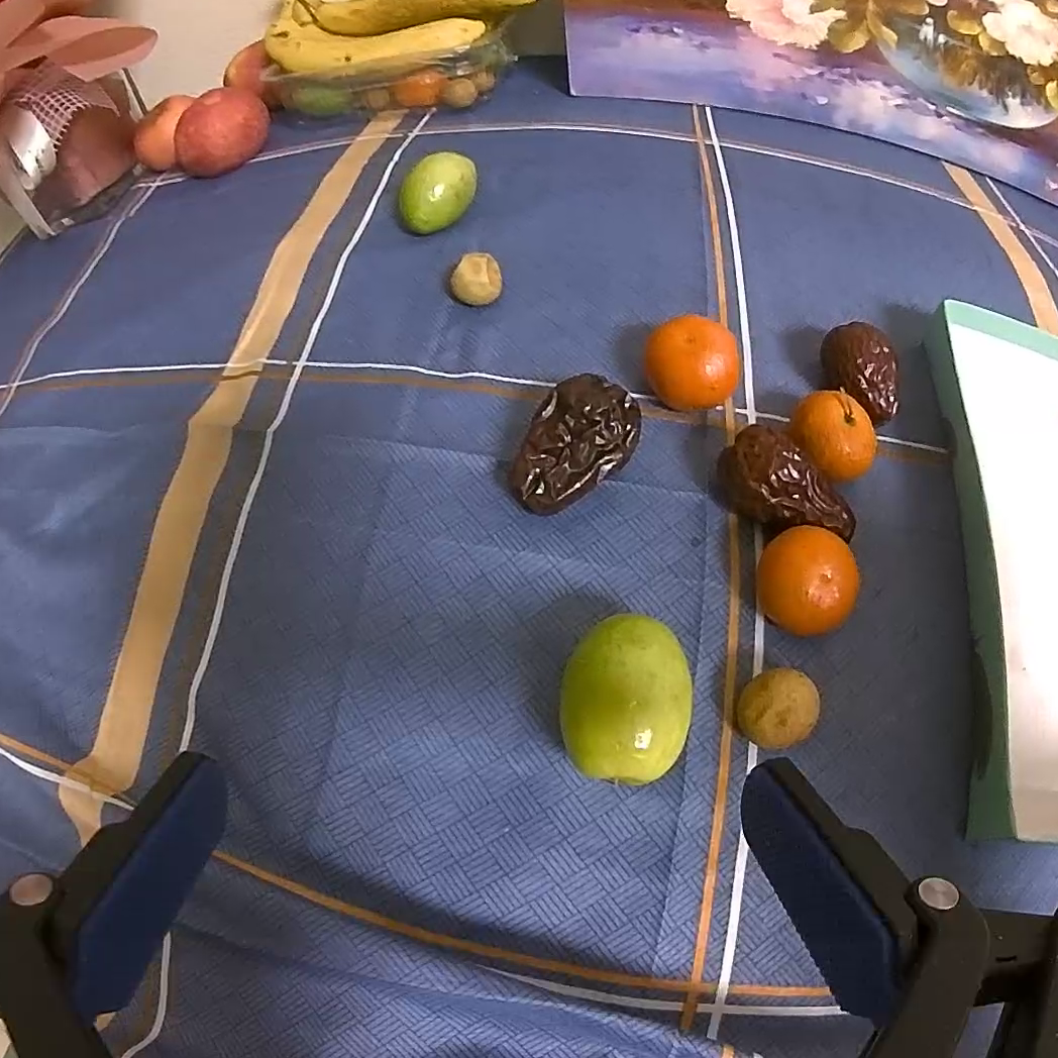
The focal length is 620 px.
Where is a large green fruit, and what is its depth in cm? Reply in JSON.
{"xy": [628, 682], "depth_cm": 15.9}
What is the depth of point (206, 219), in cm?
33.9
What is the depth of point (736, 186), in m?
0.277
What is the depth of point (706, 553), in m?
0.205
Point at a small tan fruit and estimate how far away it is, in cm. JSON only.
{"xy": [779, 705], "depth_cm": 16.5}
